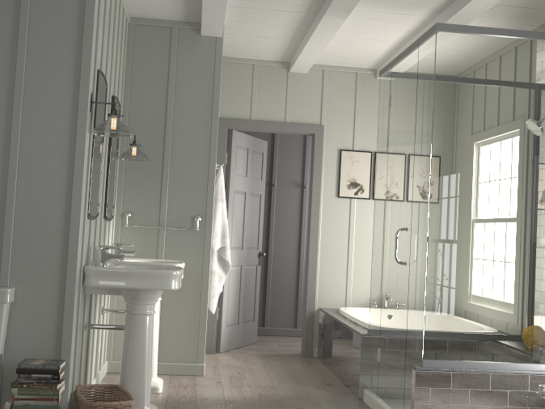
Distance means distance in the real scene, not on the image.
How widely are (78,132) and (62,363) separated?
1.21 metres

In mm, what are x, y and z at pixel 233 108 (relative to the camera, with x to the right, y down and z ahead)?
(-369, -905, 6734)

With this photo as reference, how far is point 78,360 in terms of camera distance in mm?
4095

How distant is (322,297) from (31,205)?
3.56 meters

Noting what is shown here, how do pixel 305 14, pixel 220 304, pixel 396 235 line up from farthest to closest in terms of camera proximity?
pixel 220 304
pixel 305 14
pixel 396 235

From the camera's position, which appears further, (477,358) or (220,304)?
(220,304)

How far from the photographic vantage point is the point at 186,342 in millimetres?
5600

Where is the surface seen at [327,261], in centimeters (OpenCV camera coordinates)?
(52, 54, 678)

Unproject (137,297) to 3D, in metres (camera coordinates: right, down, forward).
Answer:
(-0.78, 0.54, 4.15)

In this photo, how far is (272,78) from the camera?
22.3 feet

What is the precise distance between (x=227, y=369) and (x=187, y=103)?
7.22ft

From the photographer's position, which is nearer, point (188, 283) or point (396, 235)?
point (396, 235)

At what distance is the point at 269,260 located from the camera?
8.02 m

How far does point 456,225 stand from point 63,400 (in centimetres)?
231

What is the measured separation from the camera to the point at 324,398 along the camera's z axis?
5.04m

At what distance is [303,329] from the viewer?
6747mm

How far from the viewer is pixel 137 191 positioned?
18.4 feet

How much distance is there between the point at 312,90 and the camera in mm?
6824

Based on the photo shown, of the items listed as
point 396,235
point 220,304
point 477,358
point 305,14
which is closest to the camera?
point 477,358

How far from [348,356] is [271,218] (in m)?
2.82

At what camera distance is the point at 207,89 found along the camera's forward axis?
18.7ft

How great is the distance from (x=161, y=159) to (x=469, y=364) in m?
2.87

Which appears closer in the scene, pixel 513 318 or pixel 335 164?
pixel 513 318
